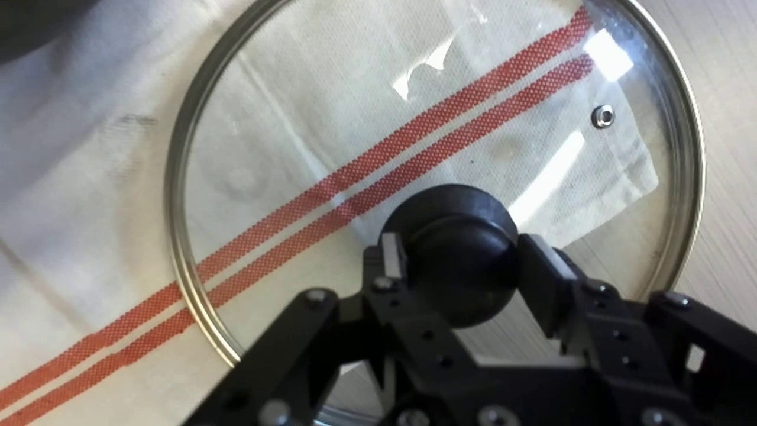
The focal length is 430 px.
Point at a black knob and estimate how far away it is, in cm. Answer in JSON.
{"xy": [462, 272], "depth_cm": 16.7}
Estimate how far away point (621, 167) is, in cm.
20.9
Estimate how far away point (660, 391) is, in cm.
7.9
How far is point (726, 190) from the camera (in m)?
0.216
